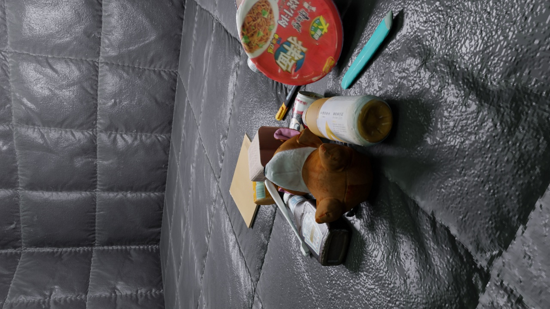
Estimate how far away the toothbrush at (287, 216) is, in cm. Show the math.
Edge pixels: (266, 179), (308, 256)
Actual span across the line of sight ≈ 17.1 cm
Span in the image = √((308 − 266)² + (256 − 179)²) = 88 px
Focal length ≈ 390 px
Distance from the camera = focal length × actual span ÷ span in the image = 390 × 17.1 ÷ 88 = 75.8 cm
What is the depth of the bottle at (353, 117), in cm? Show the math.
Edge pixels: (302, 119), (393, 119)
Actual span across the line of sight ≈ 13.6 cm
Span in the image = 393 − 302 = 91 px
Distance from the camera = focal length × actual span ÷ span in the image = 390 × 13.6 ÷ 91 = 58.3 cm
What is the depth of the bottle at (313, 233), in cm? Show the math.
Edge pixels: (288, 193), (333, 265)
Actual span across the line of sight ≈ 14.9 cm
Span in the image = √((333 − 288)² + (265 − 193)²) = 85 px
Distance from the camera = focal length × actual span ÷ span in the image = 390 × 14.9 ÷ 85 = 68.4 cm
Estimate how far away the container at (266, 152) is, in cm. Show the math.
Edge pixels: (277, 127), (251, 180)
Actual span across the line of sight ≈ 12.4 cm
Span in the image = √((277 − 251)² + (180 − 127)²) = 59 px
Distance from the camera = focal length × actual span ÷ span in the image = 390 × 12.4 ÷ 59 = 82.0 cm
